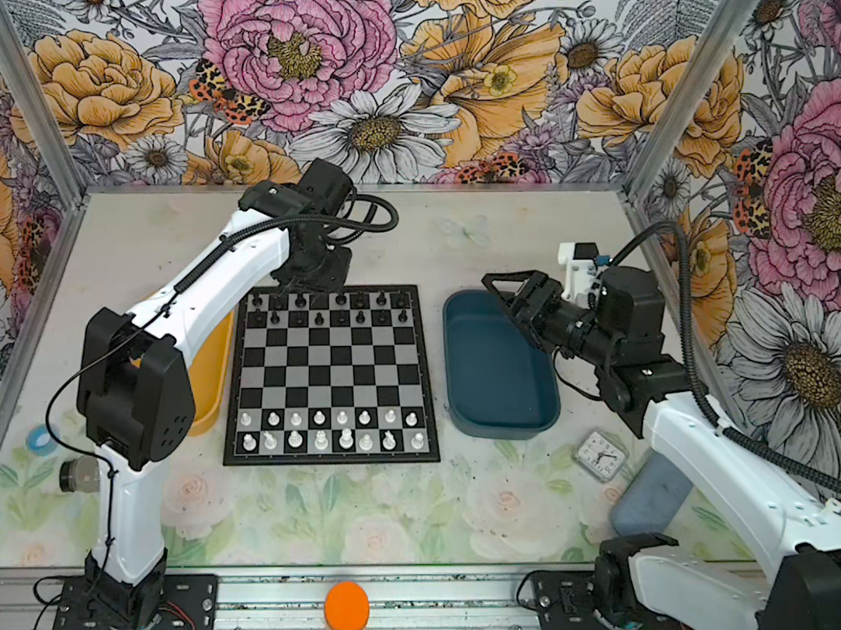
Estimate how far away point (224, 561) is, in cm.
79.1
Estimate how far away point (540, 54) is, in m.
1.036
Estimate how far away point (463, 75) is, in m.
1.072
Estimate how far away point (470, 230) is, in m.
1.168
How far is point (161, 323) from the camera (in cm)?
52.0
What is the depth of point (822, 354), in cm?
81.3
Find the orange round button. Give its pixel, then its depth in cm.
(346, 607), 67.0 cm
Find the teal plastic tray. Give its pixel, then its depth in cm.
(501, 384), 93.2 cm
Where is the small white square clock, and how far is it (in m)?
(599, 454), 0.863 m
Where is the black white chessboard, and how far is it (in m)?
(328, 374), 0.947 m
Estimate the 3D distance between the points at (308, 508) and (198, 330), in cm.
42.9
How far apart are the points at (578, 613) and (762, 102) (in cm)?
79.4
